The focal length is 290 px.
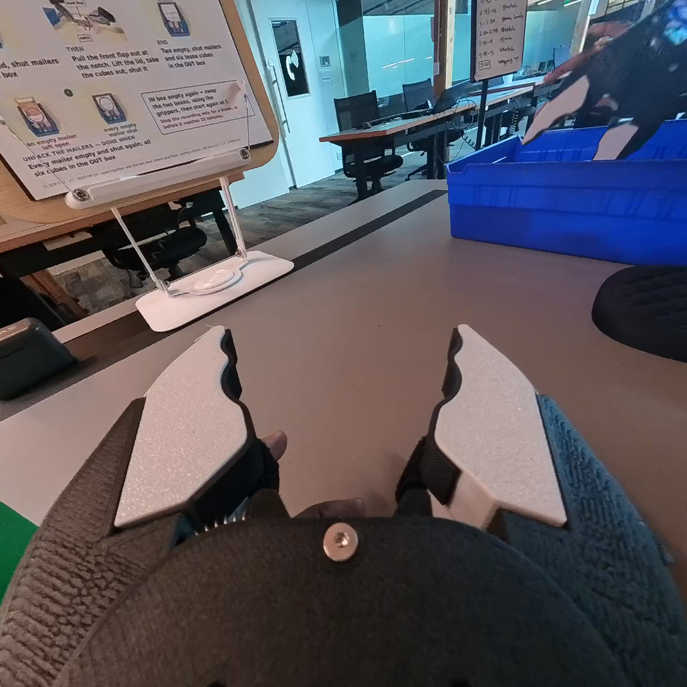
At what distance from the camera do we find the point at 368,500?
17.2 cm

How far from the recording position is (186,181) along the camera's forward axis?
14.30 inches

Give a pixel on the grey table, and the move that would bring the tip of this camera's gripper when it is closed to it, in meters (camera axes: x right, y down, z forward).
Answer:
(353, 297), offset (0.013, -0.048, 0.219)

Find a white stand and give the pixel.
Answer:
[208, 286]

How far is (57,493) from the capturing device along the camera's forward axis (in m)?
0.213

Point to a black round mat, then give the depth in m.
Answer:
(647,316), 0.225 m

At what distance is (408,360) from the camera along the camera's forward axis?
10.20 inches

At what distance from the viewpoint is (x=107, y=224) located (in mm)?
1401

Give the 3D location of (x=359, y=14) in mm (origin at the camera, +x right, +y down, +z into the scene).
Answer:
(230, -4743, 4160)

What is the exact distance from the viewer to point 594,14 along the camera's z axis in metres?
4.606

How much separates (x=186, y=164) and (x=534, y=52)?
7.338 meters

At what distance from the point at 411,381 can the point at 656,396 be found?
159 millimetres

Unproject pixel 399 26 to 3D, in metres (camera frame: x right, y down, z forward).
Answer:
(0.872, -4.909, 4.460)

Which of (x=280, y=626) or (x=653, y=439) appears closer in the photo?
(x=280, y=626)

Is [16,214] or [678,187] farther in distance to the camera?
[16,214]

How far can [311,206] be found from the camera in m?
3.798

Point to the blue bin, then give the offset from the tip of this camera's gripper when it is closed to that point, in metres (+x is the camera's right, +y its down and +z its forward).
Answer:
(557, 208), offset (0.246, -0.145, 0.187)

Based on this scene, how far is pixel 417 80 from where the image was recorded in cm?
493.7

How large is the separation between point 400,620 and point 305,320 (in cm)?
31.1

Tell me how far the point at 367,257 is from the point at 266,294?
16.5cm
